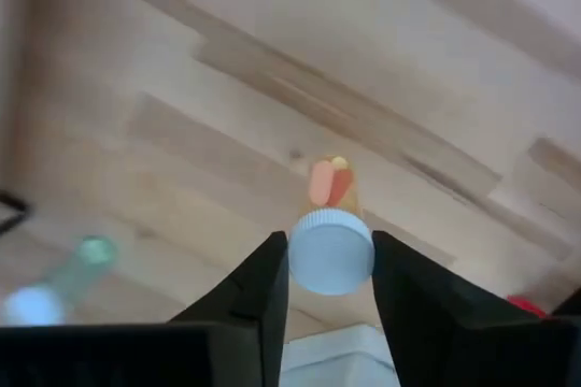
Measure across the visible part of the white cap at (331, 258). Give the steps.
Actual size ≈ 2.5 cm
Endpoints: (331, 209), (331, 295)
Apparent size = 295 - 209 = 86 px
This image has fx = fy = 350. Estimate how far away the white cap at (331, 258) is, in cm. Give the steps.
Distance = focal length × actual size / apparent size = 350 × 2.5 / 86 = 10.2 cm
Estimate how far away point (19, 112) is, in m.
0.21
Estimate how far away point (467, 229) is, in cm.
21.8
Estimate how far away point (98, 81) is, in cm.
19.7
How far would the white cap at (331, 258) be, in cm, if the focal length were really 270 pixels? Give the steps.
Distance = focal length × actual size / apparent size = 270 × 2.5 / 86 = 7.8 cm
